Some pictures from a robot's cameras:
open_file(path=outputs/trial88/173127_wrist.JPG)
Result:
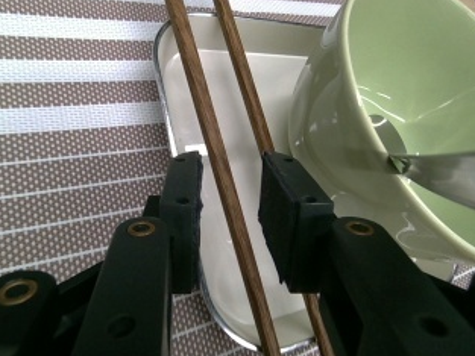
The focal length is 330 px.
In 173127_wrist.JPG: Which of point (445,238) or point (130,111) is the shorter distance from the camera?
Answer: Point (445,238).
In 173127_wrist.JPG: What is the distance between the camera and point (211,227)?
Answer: Approx. 14.0 cm.
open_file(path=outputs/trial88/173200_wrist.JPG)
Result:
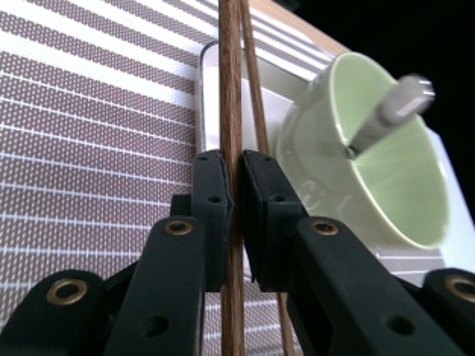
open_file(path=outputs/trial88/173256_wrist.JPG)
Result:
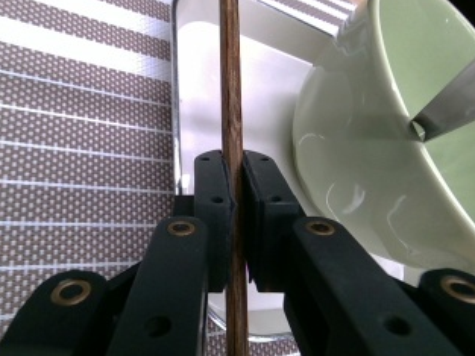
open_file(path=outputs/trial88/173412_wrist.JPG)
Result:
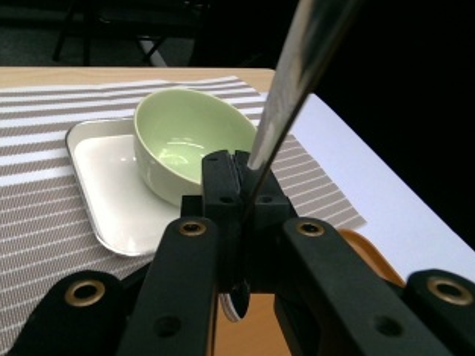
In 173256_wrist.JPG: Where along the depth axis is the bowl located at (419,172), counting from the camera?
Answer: Approx. 9.4 cm.
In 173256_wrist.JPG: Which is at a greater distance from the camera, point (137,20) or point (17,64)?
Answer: Point (137,20).
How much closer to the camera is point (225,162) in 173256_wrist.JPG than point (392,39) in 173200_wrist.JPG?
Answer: 106.5 cm.
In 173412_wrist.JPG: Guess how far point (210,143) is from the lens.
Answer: Approx. 34.4 cm.
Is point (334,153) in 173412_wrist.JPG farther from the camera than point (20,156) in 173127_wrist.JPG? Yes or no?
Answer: Yes.
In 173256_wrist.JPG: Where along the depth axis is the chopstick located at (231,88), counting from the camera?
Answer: Approx. 10.7 cm.
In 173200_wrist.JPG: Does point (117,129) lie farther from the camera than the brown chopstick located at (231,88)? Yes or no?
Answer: Yes.
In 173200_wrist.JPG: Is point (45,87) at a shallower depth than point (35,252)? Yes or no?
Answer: No.
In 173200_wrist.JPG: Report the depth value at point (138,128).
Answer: Approx. 16.9 cm.
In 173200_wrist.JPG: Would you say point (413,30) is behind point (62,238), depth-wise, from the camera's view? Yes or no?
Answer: Yes.
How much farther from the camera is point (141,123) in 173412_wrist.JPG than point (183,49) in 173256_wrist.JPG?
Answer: 13.8 cm.
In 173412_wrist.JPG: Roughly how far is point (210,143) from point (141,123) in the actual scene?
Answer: Approx. 8.3 cm.
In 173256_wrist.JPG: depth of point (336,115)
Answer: Approx. 11.6 cm.
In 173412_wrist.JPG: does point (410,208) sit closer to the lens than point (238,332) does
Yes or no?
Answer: No.
